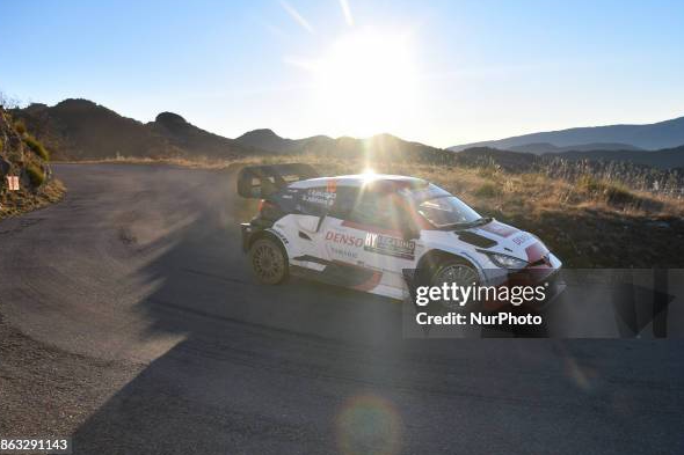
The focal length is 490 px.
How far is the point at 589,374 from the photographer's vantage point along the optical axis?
15.7ft

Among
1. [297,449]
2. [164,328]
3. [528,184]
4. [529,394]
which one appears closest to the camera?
[297,449]

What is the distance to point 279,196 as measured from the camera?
7.81 meters

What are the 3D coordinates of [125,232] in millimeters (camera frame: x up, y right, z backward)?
(-105, -4884, -11123)

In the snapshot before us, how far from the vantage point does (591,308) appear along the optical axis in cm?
672

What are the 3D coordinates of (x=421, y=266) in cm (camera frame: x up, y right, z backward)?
(-50, 100, -623)

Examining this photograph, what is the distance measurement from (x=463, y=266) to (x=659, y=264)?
16.7 feet

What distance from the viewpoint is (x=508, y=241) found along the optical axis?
6.30 metres

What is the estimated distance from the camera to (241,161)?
27.4 metres

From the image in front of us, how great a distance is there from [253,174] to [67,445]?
217 inches

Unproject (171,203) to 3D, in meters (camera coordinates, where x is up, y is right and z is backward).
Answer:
(0.75, -5.29, -15.23)

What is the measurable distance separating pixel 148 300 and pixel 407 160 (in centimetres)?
2547

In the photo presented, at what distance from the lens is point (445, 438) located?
146 inches

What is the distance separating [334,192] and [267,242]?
4.47 ft

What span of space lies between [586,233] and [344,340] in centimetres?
661

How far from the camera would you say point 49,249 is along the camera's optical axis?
925 centimetres

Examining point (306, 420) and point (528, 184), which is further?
point (528, 184)

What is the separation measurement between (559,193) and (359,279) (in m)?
8.91

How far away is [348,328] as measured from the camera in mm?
5953

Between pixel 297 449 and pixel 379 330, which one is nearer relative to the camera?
pixel 297 449

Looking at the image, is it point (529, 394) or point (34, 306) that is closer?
point (529, 394)

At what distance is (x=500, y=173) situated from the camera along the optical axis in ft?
63.8

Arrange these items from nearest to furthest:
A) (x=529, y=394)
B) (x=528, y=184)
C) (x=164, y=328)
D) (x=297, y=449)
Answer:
(x=297, y=449), (x=529, y=394), (x=164, y=328), (x=528, y=184)
